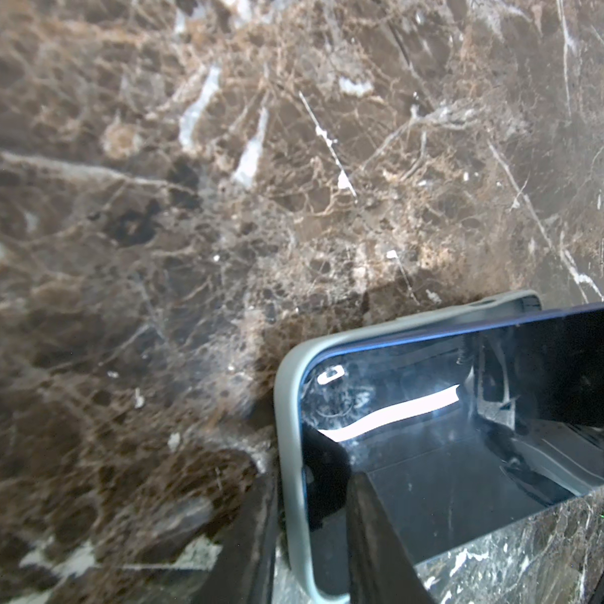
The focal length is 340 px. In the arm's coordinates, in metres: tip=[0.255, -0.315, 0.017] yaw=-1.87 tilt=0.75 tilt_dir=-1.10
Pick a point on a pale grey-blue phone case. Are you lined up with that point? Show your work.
Pale grey-blue phone case: pixel (284, 418)
Spot straight below the gripper: (306, 498)
Gap right in the image ~ -0.007 m
Gap up in the image ~ 0.023 m
Image right, in the arm's axes = (cos(yaw), sin(yaw)) = (cos(-1.87), sin(-1.87)) = (-0.295, -0.956)
Image up, in the arm's axes = (-sin(yaw), cos(yaw)) = (0.956, -0.295)
Move = gap right * image right + gap up * image up = -0.007 * (-0.295, -0.956) + 0.023 * (0.956, -0.295) = (0.024, 0.000) m
Target = tip + move = (0.255, -0.315) + (0.024, 0.000) = (0.279, -0.315) m
Distance to move = sqrt(0.024**2 + 0.000**2) = 0.024 m
Lined up (within 0.02 m)? 0.024 >= 0.02, so no
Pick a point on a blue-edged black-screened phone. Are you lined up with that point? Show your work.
Blue-edged black-screened phone: pixel (484, 366)
Spot straight below the gripper: (306, 498)
Gap right in the image ~ 0.065 m
Gap up in the image ~ 0.031 m
Image right, in the arm's axes = (cos(yaw), sin(yaw)) = (cos(-1.87), sin(-1.87)) = (-0.295, -0.956)
Image up, in the arm's axes = (-sin(yaw), cos(yaw)) = (0.956, -0.295)
Move = gap right * image right + gap up * image up = 0.065 * (-0.295, -0.956) + 0.031 * (0.956, -0.295) = (0.010, -0.071) m
Target = tip + move = (0.255, -0.315) + (0.010, -0.071) = (0.265, -0.386) m
Distance to move = sqrt(0.010**2 + (-0.071)**2) = 0.072 m
Lined up (within 0.02 m)? 0.072 >= 0.02, so no
